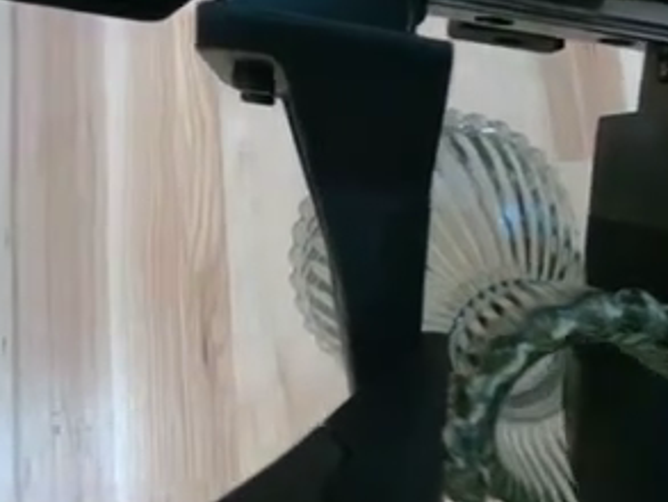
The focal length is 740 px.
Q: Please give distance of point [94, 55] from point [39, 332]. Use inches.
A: 4.4 in.
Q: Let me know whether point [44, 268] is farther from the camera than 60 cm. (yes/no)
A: No.
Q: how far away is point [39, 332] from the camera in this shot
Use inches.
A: 11.6 in.
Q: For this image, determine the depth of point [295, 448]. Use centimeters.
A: 7.1 cm.
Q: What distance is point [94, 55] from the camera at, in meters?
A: 0.317 m.
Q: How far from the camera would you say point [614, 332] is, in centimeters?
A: 10.7 cm.
